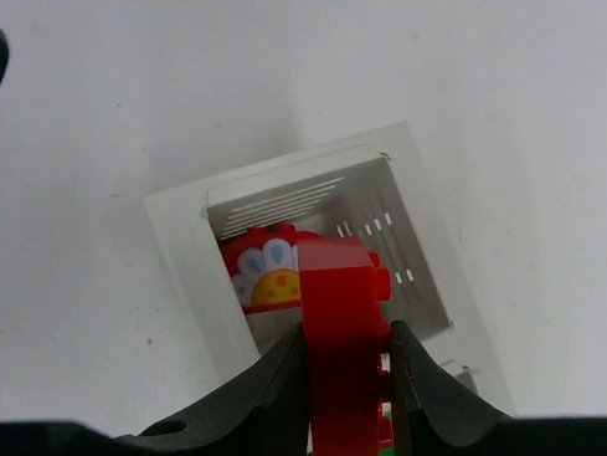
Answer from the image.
how far to the red lego seen at (344, 278) from the fingertips
0.033 meters
